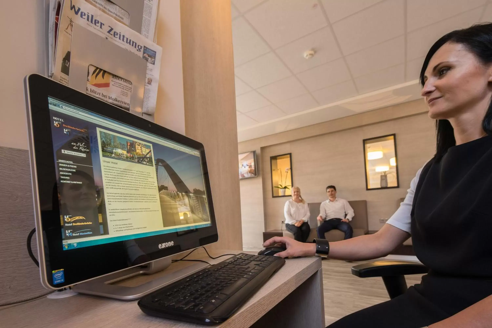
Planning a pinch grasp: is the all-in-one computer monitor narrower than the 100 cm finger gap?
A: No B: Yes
B
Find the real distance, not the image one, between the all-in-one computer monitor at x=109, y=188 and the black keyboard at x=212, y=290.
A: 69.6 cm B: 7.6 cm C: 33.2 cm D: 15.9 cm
C
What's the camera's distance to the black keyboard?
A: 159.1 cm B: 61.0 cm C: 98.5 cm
B
